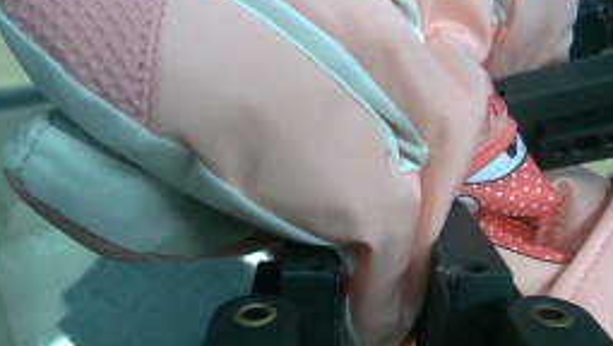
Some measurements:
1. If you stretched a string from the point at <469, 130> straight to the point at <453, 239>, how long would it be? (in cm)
1.8 centimetres
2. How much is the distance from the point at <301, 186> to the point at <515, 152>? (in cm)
4.4 centimetres
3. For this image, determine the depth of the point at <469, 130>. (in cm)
8.6 centimetres
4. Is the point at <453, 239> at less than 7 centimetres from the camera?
No
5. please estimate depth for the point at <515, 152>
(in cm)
9.5 centimetres
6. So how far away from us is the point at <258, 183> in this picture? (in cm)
7.6 centimetres
